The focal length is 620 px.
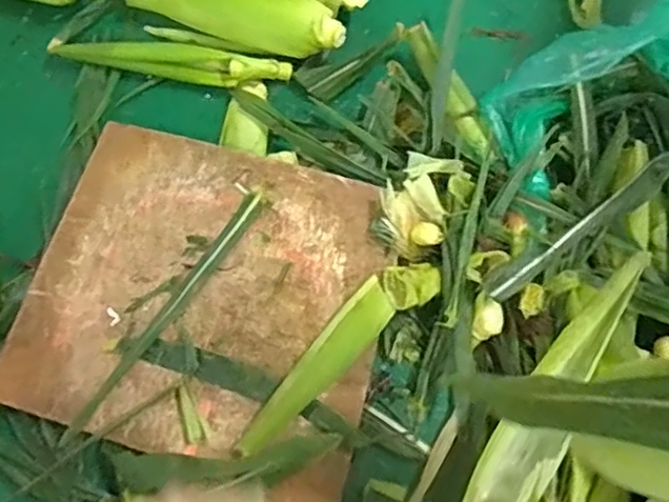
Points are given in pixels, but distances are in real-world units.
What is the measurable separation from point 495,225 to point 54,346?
0.376m

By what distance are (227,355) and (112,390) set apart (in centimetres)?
9.6

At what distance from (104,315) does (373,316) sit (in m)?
0.225

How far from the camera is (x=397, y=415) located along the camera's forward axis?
20.60 inches

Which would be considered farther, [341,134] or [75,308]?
[341,134]

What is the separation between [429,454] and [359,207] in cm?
20.1

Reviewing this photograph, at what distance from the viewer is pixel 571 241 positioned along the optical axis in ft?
1.600

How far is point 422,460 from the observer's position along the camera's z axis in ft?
1.662

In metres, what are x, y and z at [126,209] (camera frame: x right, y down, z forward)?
(-0.188, -0.038, 0.542)

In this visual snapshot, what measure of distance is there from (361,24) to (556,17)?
0.197m

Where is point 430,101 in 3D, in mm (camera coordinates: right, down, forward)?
(83, -132, 535)

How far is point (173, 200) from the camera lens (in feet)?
1.793

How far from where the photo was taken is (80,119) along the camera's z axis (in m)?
0.583

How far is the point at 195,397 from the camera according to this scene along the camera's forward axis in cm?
50.1

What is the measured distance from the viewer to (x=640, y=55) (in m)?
0.525

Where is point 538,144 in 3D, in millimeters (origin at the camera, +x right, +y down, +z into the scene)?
(165, -89, 510)

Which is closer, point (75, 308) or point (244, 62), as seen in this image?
point (75, 308)

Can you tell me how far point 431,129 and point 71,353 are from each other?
35.4 centimetres

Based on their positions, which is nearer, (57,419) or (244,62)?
(57,419)

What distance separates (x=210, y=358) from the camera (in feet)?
1.679

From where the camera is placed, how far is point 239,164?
553mm
